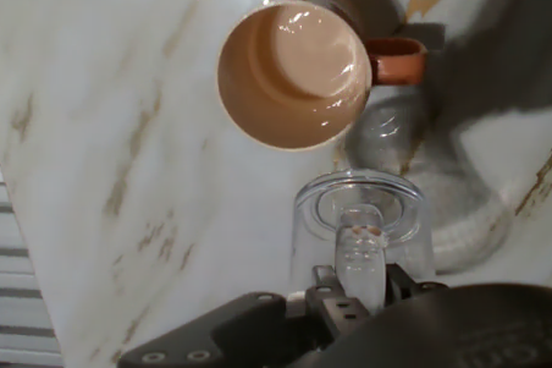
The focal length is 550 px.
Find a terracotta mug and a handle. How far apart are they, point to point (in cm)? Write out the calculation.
Terracotta mug: at (299, 69), depth ~ 38.2 cm
Handle: at (397, 54), depth ~ 29.9 cm
Gap across the image ~ 4.8 cm
Depth gap = 38.2 - 29.9 = 8.3 cm
Straight-line distance = sqrt(gap across the image**2 + depth gap**2) = sqrt(4.8**2 + 8.3**2) = 9.6 cm
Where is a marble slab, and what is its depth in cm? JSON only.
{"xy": [95, 11], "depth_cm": 40.6}
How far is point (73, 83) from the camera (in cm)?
43.1
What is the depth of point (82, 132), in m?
0.446
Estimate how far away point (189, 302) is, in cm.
48.7
